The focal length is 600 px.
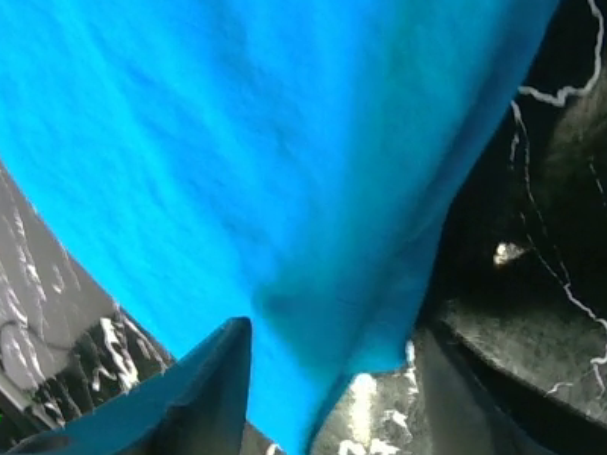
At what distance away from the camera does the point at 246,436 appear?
113 millimetres

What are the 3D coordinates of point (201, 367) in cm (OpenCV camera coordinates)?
(-1.8, 2.5, 10.7)

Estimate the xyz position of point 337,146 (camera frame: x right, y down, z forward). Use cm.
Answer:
(0.7, -1.6, 11.5)

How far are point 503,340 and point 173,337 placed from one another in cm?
10.3

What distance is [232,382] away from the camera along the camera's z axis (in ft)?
0.327

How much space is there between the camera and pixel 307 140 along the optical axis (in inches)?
4.73

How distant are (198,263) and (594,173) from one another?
0.100m

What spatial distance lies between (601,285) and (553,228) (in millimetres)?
16

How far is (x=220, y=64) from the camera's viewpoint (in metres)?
0.127

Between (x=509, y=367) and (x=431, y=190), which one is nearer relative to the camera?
(x=431, y=190)

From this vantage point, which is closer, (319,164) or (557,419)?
(557,419)

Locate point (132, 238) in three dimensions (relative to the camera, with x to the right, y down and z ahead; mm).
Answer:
(-51, 4, 183)

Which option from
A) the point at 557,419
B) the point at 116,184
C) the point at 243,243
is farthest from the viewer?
the point at 116,184

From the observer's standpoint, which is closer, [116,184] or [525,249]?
[525,249]

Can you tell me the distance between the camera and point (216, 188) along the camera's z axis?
0.472 feet

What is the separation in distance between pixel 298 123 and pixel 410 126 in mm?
25

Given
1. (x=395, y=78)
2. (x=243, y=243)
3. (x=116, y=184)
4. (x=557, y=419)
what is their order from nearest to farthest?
(x=557, y=419), (x=395, y=78), (x=243, y=243), (x=116, y=184)

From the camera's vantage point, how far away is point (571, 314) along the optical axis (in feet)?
0.417

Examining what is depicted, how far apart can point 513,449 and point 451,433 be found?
1.8cm

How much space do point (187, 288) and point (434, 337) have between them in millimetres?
78

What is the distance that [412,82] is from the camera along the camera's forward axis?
102 mm

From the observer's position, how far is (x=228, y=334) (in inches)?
5.05

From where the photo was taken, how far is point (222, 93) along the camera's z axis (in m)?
0.130
